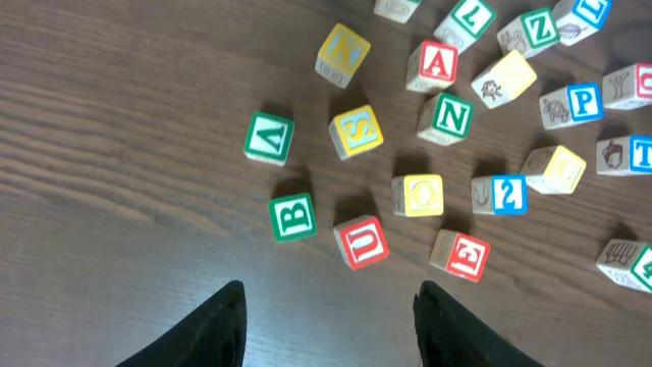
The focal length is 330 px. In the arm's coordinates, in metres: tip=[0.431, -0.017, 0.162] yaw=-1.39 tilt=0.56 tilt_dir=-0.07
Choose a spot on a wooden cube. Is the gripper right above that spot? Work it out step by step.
Wooden cube: at (344, 47)
Spot straight below the gripper: (294, 243)
Error right in the image: about 0.033 m
Error up in the image: about 0.145 m
Image right, in the arm's axes = (cos(yaw), sin(yaw)) = (cos(-1.39), sin(-1.39)) = (0.180, -0.984)
Image up, in the arm's axes = (-sin(yaw), cos(yaw)) = (0.984, 0.180)
Move = error right * image right + error up * image up = 0.033 * (0.180, -0.984) + 0.145 * (0.984, 0.180) = (0.149, -0.006) m
Target = tip + move = (0.431, -0.017) + (0.149, -0.006) = (0.580, -0.023) m
Distance to move = sqrt(0.149^2 + (-0.006)^2) = 0.149 m
Lined up (within 0.02 m)? 0.149 >= 0.02, so no
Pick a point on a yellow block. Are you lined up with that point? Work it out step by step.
Yellow block: at (422, 185)
Spot straight below the gripper: (294, 243)
Error right in the image: about 0.093 m
Error up in the image: about 0.046 m
Image right, in the arm's axes = (cos(yaw), sin(yaw)) = (cos(-1.39), sin(-1.39)) = (0.180, -0.984)
Image up, in the arm's axes = (-sin(yaw), cos(yaw)) = (0.984, 0.180)
Move = error right * image right + error up * image up = 0.093 * (0.180, -0.984) + 0.046 * (0.984, 0.180) = (0.062, -0.083) m
Target = tip + move = (0.431, -0.017) + (0.062, -0.083) = (0.493, -0.100) m
Distance to move = sqrt(0.062^2 + (-0.083)^2) = 0.104 m
Lined up (within 0.02 m)? 0.104 >= 0.02, so no
